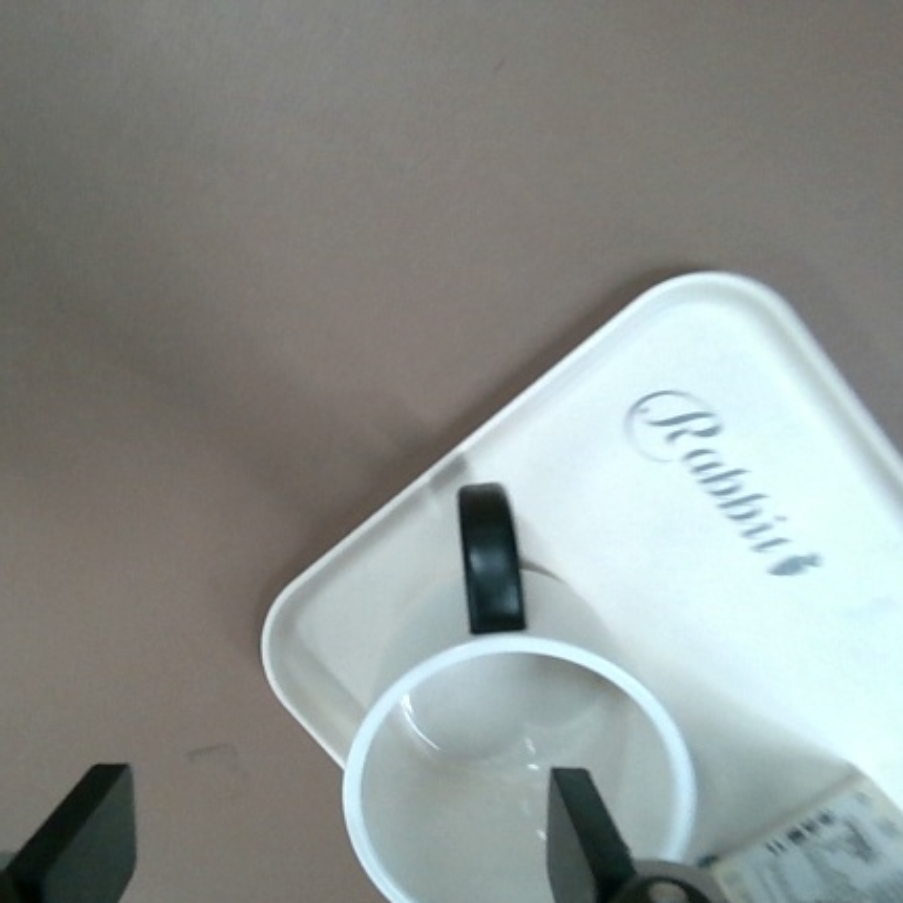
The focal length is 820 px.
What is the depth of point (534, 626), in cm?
22.8
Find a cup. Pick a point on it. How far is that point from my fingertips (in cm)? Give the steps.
Where the fingertips would meet: pixel (339, 820), depth ~ 16.4 cm
Cup: pixel (479, 712), depth ~ 30.3 cm
Forward = object depth - fingertip depth = 30.3 - 16.4 = 13.9 cm
Right of the fingertips ~ 4.3 cm
Down from the fingertips ~ 1.2 cm
Straight-line distance = sqrt(forward**2 + right**2 + down**2) = sqrt(13.9**2 + 4.3**2 + 1.2**2) = 14.6 cm
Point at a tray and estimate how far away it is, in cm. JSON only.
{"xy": [694, 471], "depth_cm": 28.1}
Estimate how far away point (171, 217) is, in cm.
27.8
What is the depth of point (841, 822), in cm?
29.7
